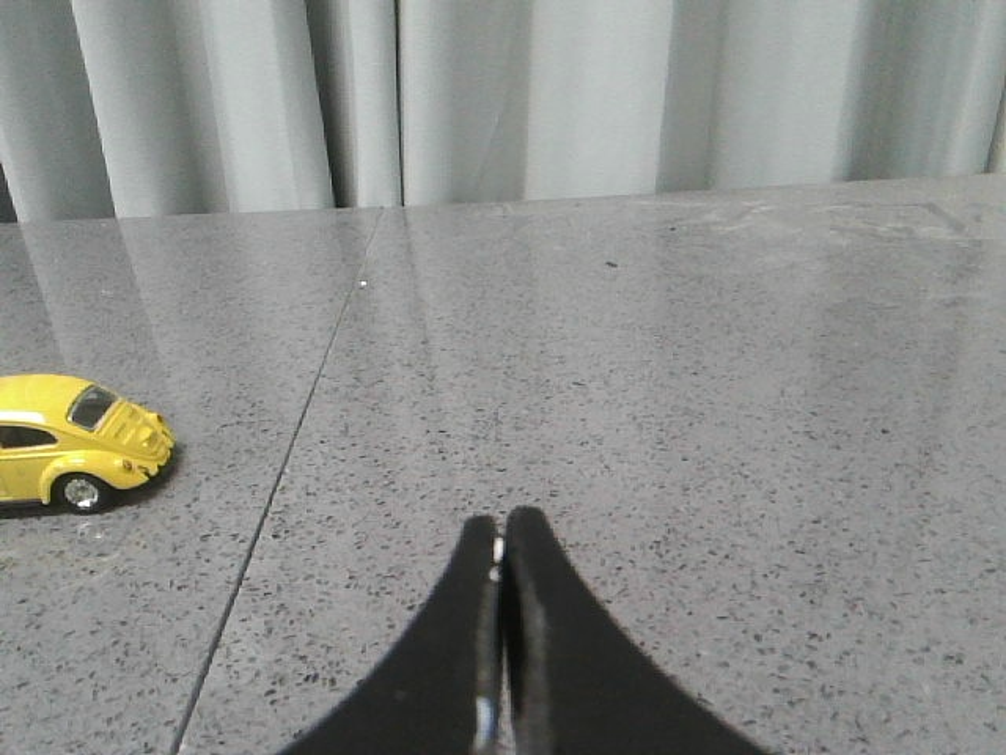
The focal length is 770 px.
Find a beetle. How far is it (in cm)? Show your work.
Pixel: (77, 442)
Endpoints: (88, 381), (88, 511)
Span in the image = 511 - 381 = 130 px
Actual span ~ 4.9 cm
Depth = focal length * actual span / span in the image = 770 * 4.9 / 130 = 29.0 cm
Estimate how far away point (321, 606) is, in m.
0.231
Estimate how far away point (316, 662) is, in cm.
21.1
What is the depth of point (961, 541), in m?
0.246
